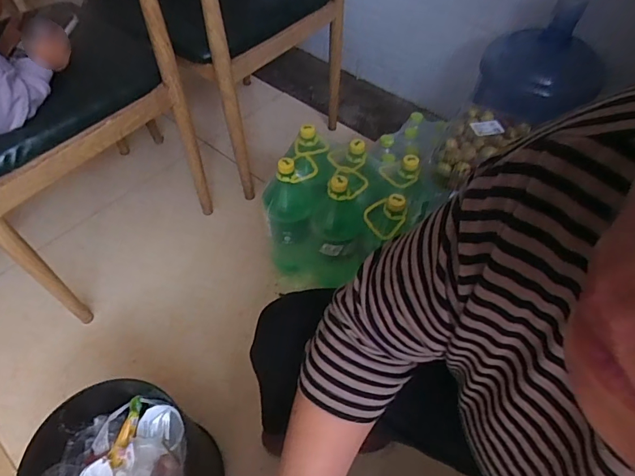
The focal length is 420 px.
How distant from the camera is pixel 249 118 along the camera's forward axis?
1.266 m

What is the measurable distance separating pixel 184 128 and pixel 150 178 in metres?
0.418

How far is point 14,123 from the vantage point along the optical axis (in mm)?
655

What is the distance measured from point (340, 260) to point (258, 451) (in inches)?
15.85

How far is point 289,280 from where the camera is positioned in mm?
984

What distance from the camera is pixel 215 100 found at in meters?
1.157

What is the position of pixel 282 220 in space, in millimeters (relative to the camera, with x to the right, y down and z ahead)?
(-68, -35, 819)

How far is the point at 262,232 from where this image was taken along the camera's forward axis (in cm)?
109.5

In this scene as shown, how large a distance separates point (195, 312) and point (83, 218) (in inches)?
17.82

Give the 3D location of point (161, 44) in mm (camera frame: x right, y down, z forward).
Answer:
(-272, -336, 725)

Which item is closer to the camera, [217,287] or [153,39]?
[153,39]

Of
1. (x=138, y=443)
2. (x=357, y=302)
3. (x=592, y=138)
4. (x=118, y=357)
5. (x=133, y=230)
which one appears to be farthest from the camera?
(x=133, y=230)

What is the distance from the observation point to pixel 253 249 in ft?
3.512

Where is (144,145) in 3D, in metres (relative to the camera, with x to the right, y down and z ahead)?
(-0.536, -0.289, 1.296)

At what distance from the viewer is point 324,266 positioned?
899 mm

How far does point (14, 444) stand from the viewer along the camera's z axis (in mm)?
781

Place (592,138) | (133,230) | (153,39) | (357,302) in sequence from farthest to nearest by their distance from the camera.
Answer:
(133,230) > (153,39) > (357,302) > (592,138)

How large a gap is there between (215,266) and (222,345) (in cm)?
22.3

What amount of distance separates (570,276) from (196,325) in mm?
831

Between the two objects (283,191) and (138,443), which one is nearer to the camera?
(138,443)

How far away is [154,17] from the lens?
685 millimetres

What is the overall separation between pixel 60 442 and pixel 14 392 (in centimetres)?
31.8

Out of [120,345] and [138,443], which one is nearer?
[138,443]
